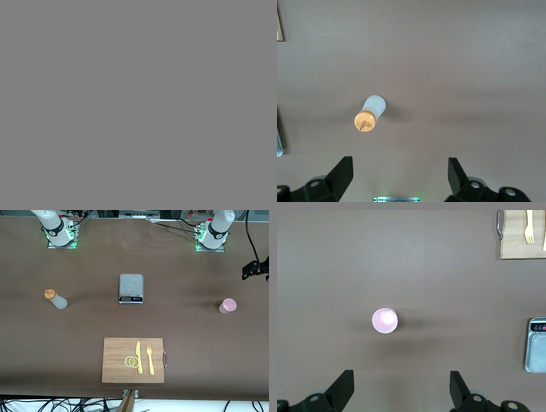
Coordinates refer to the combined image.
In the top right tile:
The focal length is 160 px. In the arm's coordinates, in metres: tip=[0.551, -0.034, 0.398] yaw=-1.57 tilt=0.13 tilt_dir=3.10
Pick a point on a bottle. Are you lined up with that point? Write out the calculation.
Bottle: pixel (370, 114)
Going straight down, the gripper lands at: (408, 90)
Gap right in the picture ≈ -0.094 m
Gap up in the picture ≈ -0.033 m
Picture right, in the arm's axes = (cos(yaw), sin(yaw)) = (cos(-1.57), sin(-1.57)) = (0.001, -1.000)
Picture up, in the arm's axes = (-sin(yaw), cos(yaw)) = (1.000, 0.001)
Move = gap right * picture right + gap up * picture up = -0.094 * (0.001, -1.000) + (-0.033) * (1.000, 0.001) = (-0.033, 0.094) m
Target = tip + move = (0.551, -0.034) + (-0.033, 0.094) = (0.518, 0.060) m
Length of the move = sqrt((-0.033)^2 + 0.094^2) = 0.100 m
Lined up (within 0.02 m)? 0.100 >= 0.02, so no
